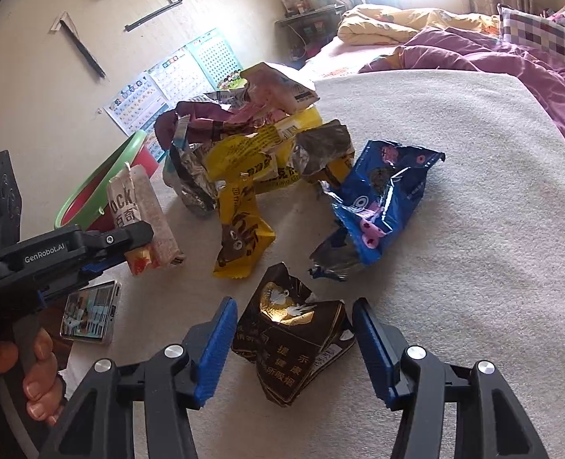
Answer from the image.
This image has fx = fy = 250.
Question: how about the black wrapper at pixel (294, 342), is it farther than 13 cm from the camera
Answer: No

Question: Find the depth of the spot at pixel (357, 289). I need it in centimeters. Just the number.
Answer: 13.7

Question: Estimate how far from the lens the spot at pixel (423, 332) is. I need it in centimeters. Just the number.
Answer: 10.8

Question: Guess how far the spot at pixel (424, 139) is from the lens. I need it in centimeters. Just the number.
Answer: 18.3

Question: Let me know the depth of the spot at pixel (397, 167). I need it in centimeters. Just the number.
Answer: 16.1

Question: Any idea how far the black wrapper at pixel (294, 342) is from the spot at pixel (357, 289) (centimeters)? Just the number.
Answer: 5.4

